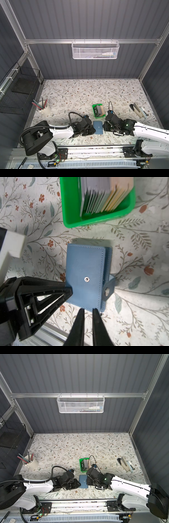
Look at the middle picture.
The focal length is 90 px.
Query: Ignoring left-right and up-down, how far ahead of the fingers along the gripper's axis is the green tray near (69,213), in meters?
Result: 0.095 meters from the fingertips.
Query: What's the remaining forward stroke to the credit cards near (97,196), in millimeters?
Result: Close to 72 millimeters.
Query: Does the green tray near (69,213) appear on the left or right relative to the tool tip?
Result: Left!
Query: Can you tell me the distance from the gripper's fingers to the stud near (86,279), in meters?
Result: 0.064 meters, roughly.
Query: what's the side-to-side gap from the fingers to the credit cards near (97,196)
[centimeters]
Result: Looks like 1.2 centimeters right.
